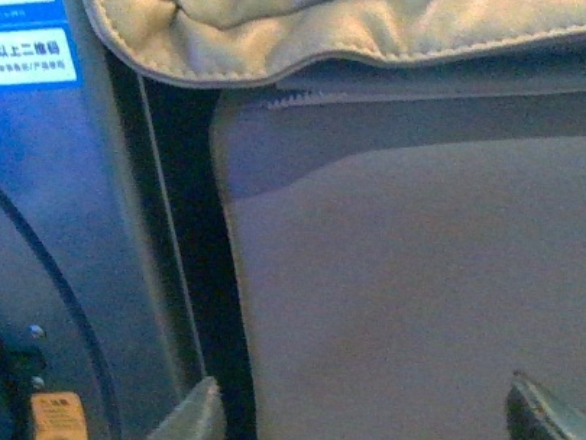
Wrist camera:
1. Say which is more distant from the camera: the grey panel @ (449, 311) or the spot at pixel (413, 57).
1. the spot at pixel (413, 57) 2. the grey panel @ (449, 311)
2.
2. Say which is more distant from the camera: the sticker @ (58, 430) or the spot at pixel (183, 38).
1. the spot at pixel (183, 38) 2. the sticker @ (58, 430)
2.
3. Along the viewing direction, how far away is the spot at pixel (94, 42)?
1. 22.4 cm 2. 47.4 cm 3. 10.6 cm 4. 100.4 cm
1.
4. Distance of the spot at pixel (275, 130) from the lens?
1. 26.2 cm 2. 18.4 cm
1.
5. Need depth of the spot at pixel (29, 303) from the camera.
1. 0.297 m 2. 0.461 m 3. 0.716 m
1.
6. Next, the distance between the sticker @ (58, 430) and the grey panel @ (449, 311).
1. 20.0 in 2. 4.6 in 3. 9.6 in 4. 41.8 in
3.
